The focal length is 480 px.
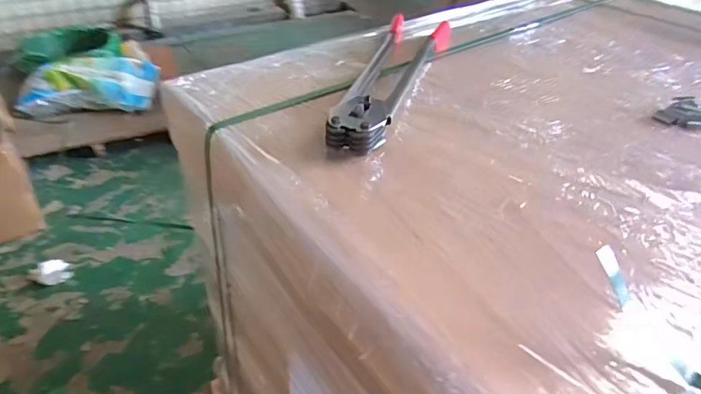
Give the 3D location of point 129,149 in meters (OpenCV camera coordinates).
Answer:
(-1.072, -0.228, 2.299)

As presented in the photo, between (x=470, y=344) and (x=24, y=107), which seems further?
(x=24, y=107)

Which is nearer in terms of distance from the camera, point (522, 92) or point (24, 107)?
point (522, 92)

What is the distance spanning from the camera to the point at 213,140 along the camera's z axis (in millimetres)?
658

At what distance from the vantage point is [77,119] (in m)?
2.226

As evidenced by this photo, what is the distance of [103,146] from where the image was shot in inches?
88.08

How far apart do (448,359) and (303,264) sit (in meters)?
0.190

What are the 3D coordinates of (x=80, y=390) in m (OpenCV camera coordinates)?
(-0.782, 0.561, 1.376)

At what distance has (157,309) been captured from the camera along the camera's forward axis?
1561mm

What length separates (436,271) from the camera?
1.530ft

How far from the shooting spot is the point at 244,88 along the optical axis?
0.759 meters

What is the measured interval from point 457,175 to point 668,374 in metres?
0.298

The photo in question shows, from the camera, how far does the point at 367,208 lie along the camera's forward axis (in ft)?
1.771

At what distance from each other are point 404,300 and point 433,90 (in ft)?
1.531

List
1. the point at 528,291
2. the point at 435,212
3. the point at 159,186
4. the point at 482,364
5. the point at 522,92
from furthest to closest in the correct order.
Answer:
the point at 159,186, the point at 522,92, the point at 435,212, the point at 528,291, the point at 482,364

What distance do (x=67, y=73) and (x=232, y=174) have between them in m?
2.160

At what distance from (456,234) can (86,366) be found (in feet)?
4.506

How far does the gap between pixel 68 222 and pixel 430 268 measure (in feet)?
6.099

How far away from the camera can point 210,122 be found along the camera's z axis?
2.251ft

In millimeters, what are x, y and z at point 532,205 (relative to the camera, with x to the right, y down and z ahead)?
(208, 10, 549)

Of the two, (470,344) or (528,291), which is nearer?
(470,344)

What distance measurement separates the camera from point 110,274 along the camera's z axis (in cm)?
169.9

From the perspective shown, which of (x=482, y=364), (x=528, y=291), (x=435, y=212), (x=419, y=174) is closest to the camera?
(x=482, y=364)
